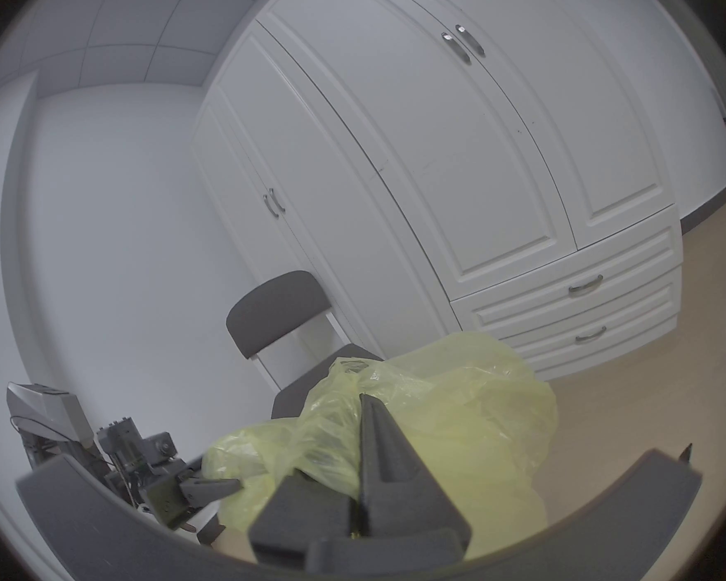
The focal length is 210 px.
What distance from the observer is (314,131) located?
22.62 inches

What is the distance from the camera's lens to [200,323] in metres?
0.88

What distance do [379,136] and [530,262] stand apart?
0.53 m

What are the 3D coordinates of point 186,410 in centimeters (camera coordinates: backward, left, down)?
(-70.4, 79.1, 54.5)

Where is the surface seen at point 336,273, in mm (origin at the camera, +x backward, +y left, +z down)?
(-781, 96, -62)

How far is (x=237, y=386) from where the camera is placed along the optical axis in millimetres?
934

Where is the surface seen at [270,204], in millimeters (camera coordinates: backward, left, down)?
(-765, 365, -341)

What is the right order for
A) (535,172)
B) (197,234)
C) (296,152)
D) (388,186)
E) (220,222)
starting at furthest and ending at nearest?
(220,222) > (197,234) > (296,152) > (388,186) > (535,172)

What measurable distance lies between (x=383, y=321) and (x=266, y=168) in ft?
2.42

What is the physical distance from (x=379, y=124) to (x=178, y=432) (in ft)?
4.56

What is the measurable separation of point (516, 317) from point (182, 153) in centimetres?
171.1

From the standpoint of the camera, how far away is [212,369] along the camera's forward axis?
34.13 inches

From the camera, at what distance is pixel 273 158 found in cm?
67.6

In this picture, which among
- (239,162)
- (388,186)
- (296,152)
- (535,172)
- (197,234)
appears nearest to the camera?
(535,172)

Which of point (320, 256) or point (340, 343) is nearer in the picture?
point (320, 256)

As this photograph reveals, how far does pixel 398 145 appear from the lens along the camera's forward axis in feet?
1.66

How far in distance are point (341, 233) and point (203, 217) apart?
0.82 meters

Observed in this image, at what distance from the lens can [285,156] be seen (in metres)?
0.65

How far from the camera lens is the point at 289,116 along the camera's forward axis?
576mm

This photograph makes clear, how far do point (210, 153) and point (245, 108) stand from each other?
0.34 metres

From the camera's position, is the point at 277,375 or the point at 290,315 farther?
the point at 277,375

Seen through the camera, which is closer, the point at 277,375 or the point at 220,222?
the point at 220,222

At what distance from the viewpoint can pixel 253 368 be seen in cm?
102.2
